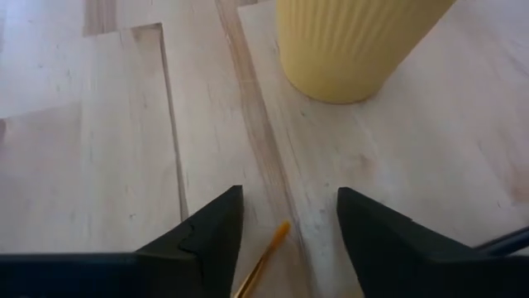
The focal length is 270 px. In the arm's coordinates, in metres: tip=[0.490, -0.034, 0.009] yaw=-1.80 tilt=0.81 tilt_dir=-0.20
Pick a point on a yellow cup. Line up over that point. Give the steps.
Yellow cup: at (355, 50)
Spot straight below the gripper: (291, 198)
Offset right in the image ≈ 0.020 m
Offset up in the image ≈ 0.033 m
Image right, in the arm's axes = (cos(yaw), sin(yaw)) = (cos(-1.80), sin(-1.80)) = (-0.227, -0.974)
Image up, in the arm's axes = (-sin(yaw), cos(yaw)) = (0.974, -0.227)
Move = offset right · image right + offset up · image up = 0.020 · (-0.227, -0.974) + 0.033 · (0.974, -0.227) = (0.028, -0.027) m
New position = tip + move = (0.490, -0.034) + (0.028, -0.027) = (0.518, -0.061) m
Length of the move = √(0.028² + (-0.027)²) = 0.039 m
Lined up already (within 0.02 m)? 0.039 ≥ 0.02, so no
